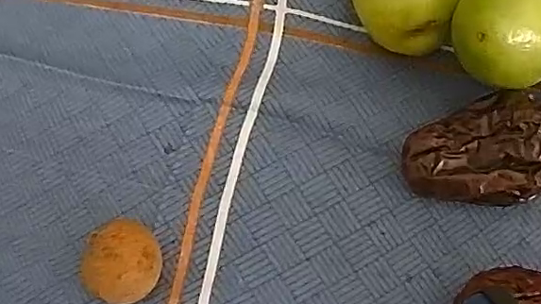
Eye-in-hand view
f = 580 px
If motion from the dark wrinkled fruit at (498, 151)'s position to the small tan fruit at (121, 258)'s position continued one more equal step, would it end up to the right or left of the small tan fruit at (121, 258)?
Answer: left
To put the small tan fruit at (121, 258) on the opposite side of the dark wrinkled fruit at (498, 151) in the camera's view, should it be moved left or right?
Answer: right
